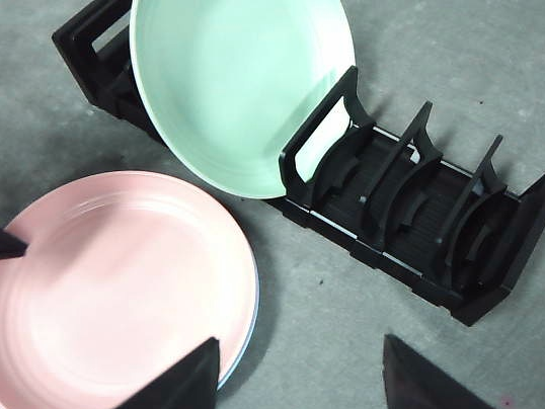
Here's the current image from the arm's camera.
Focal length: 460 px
Quick one: is the green plate at (233, 73) right or left of the gripper in the frame?

left

Is the pink plate at (136, 270) down or up from the green plate at (233, 73) as it appears in the image?

down

Taking the black rack at (445, 228) as the fixed target, in which direction, right or left, must the pink plate at (136, 270) travel within the frame?

right

Judging by the image, which way, down or up, should the green plate at (233, 73) go to reach the black rack at (445, 228)?

down

